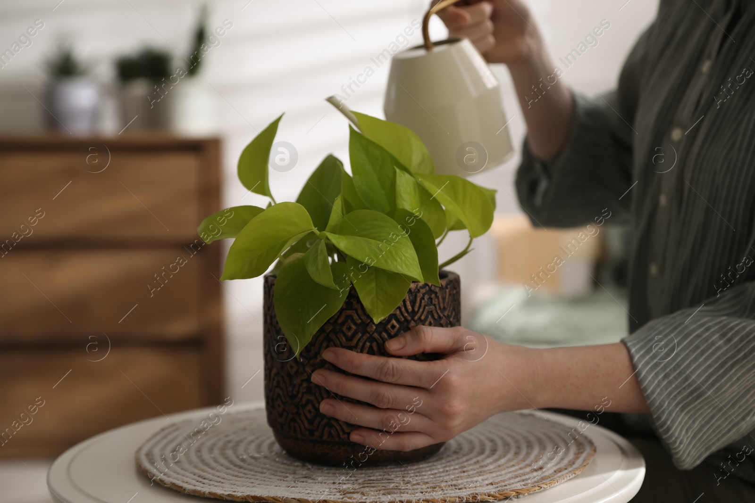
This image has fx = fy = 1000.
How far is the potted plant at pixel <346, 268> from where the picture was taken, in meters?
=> 0.753
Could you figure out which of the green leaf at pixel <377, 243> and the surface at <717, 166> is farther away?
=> surface at <717, 166>
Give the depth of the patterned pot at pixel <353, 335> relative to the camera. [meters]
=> 0.775
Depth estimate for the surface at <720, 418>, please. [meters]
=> 0.849
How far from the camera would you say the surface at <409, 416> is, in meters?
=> 0.777
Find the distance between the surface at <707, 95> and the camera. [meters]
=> 1.052
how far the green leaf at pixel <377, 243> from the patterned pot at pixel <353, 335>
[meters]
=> 0.088
